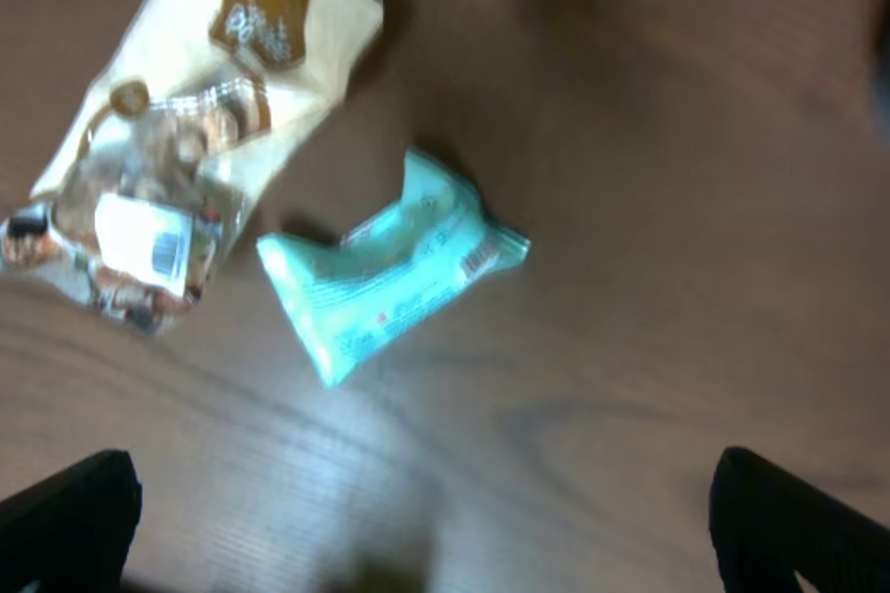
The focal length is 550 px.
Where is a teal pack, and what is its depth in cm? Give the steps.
Location: (361, 288)
Edge pixels: (289, 317), (476, 194)
Size in pixels = sqrt((476 - 289)^2 + (317 - 194)^2) = 224 px
True size: about 11.5 cm
Depth = focal length * true size / size in pixels = 550 * 11.5 / 224 = 28.2 cm
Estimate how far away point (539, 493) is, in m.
0.316
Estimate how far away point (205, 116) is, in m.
0.271
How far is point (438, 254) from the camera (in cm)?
26.4
